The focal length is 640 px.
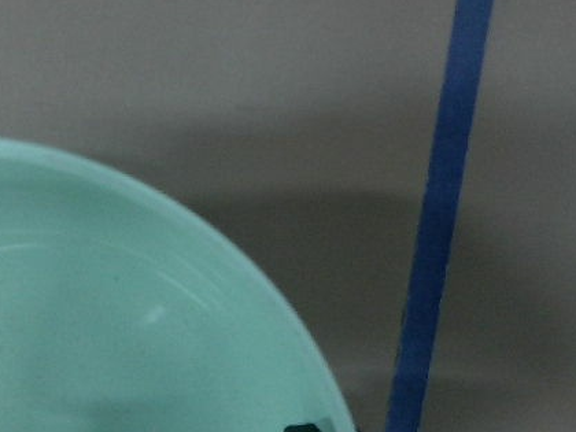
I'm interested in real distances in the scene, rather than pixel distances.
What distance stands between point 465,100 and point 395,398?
0.09 metres

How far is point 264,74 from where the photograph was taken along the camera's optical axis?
174mm

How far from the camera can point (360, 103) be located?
0.574 ft

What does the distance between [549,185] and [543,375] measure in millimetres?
53

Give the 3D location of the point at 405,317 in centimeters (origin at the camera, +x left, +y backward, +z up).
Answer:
(-3.3, -17.9, -2.9)

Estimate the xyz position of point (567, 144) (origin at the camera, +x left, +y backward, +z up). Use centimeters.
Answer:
(-7.6, -17.6, 1.9)

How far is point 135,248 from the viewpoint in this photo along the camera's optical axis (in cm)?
17.5

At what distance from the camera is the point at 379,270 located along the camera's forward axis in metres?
0.18

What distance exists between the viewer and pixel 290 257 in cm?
17.7

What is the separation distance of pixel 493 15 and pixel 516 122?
0.03 metres

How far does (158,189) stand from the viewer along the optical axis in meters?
0.18

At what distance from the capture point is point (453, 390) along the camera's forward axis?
0.18 m

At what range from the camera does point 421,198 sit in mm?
176

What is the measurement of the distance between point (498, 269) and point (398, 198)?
0.03 metres

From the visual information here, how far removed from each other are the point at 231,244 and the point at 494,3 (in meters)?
0.10

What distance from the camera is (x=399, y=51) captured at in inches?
6.85

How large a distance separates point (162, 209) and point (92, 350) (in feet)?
0.15

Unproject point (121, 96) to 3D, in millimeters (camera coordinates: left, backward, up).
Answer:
(46, -175, 33)
